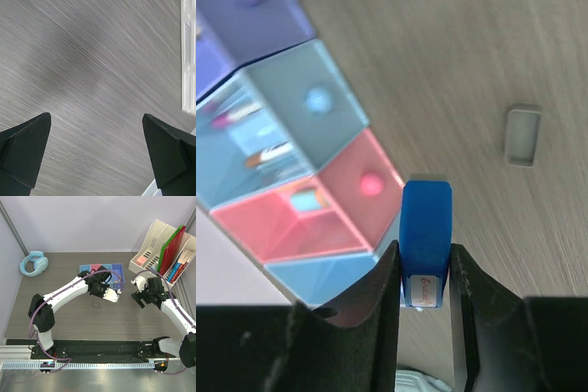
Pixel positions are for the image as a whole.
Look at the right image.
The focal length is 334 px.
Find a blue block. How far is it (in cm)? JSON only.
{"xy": [425, 216], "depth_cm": 13.0}
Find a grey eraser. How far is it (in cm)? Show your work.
Location: (523, 135)
Endpoints: (505, 133), (537, 136)
Apparent size = √((537 - 505)² + (136 - 133)²) = 32 px
Actual size ≈ 2.3 cm
Depth = focal length × actual size / apparent size = 334 × 2.3 / 32 = 24.0 cm
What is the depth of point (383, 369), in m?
0.079
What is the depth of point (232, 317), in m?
0.033
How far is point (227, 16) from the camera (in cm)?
18.9
